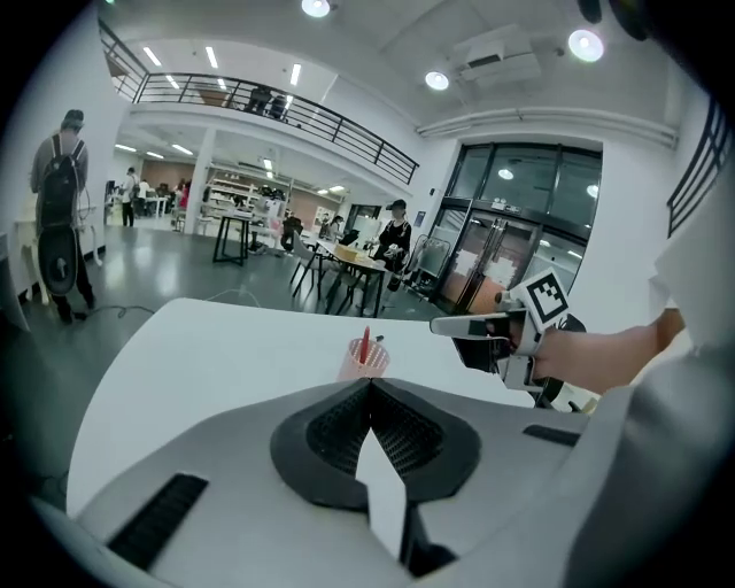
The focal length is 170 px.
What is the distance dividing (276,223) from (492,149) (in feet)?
19.052

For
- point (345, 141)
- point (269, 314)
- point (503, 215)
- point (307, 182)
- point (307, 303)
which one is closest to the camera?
point (269, 314)

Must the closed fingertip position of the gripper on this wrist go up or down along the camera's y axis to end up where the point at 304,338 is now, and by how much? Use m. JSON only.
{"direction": "down", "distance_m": 0.067}

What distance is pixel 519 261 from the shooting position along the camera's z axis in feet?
8.995

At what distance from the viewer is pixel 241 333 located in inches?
14.19

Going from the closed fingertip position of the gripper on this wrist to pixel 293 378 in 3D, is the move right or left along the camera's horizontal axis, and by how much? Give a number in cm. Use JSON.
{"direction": "left", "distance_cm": 16.0}

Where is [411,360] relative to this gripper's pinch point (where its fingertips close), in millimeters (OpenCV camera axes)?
(125, 155, 405)

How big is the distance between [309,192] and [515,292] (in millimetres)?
6807

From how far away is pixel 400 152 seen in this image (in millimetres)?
4189

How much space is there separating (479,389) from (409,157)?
19.549ft

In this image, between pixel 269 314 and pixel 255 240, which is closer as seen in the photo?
pixel 269 314

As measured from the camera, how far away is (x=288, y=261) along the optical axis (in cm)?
345.2

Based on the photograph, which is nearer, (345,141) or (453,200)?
(345,141)

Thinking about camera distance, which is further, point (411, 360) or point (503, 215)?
point (503, 215)

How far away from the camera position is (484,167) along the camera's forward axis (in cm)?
341.2

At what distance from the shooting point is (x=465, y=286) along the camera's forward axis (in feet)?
11.977

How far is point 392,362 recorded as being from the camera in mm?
476

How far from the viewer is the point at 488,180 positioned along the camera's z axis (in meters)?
3.342

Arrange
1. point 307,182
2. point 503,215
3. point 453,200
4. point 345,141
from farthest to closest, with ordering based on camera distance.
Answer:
1. point 307,182
2. point 453,200
3. point 345,141
4. point 503,215

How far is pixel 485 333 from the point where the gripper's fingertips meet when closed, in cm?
16.7

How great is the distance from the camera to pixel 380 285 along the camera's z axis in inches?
81.27

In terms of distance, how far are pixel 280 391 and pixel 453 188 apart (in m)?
5.614

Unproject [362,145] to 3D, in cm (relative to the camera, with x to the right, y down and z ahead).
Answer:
(-17.3, -393.0, 380.3)

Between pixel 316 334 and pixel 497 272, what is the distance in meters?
3.866

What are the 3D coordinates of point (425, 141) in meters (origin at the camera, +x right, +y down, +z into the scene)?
(1.847, -4.956, 4.483)

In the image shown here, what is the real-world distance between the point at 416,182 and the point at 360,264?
466.9 centimetres

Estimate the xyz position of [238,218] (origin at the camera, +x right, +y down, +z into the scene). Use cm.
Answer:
(-190.8, -109.1, 208.6)
